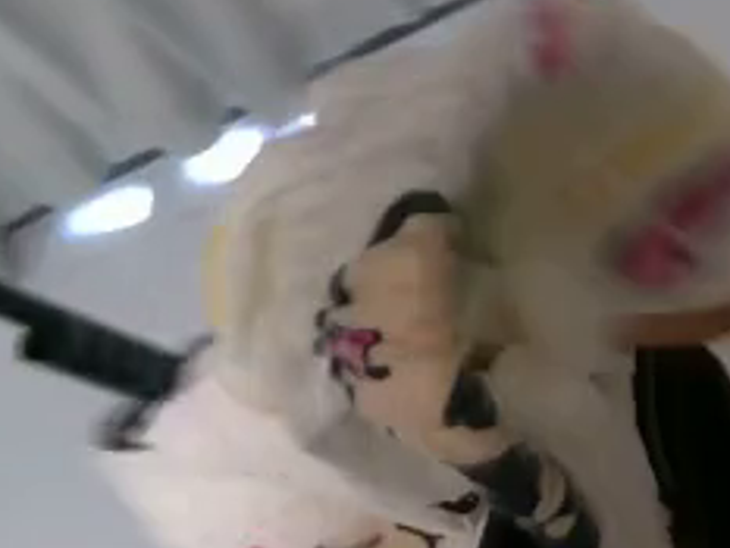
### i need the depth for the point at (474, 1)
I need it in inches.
The point at (474, 1) appears at a camera distance of 58.4 in.

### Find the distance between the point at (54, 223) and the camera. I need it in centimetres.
Along the camera's viewing axis, the point at (54, 223) is 170.2 cm out.

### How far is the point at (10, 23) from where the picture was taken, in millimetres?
From the viewpoint of this photo, the point at (10, 23) is 1339 mm away.

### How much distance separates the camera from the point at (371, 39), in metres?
The point at (371, 39) appears at a camera distance of 1.529 m.

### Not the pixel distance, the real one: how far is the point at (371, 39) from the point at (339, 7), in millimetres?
The distance separating the point at (371, 39) and the point at (339, 7) is roughly 74 mm.

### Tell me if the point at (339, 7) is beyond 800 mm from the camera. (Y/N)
Y.

